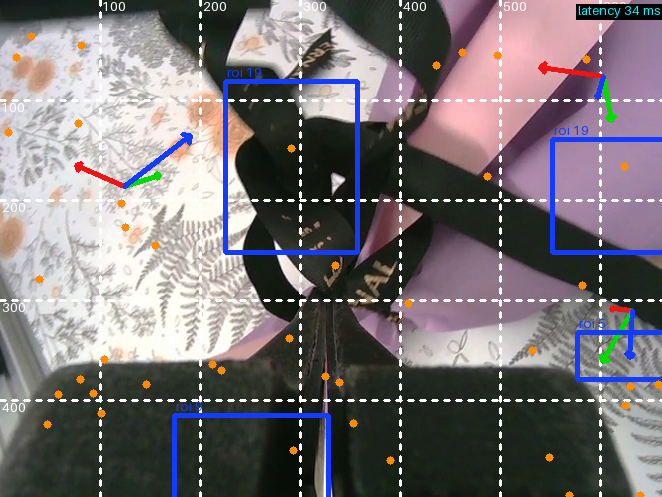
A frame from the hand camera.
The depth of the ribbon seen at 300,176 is 5.8 inches.
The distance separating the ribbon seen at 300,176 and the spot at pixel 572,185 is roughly 4.8 inches.
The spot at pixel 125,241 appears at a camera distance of 13.4 inches.
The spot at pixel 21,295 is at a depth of 14.7 inches.
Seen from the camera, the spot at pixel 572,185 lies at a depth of 7.0 inches.
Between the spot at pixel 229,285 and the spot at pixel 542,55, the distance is 9.1 inches.
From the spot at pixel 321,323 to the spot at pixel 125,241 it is 11.4 inches.
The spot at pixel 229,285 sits 11.6 inches from the camera.
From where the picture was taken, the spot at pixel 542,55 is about 6.9 inches away.
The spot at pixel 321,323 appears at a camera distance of 4.3 inches.
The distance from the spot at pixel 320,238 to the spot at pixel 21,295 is 14.8 inches.
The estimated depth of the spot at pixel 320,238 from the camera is 5.2 inches.
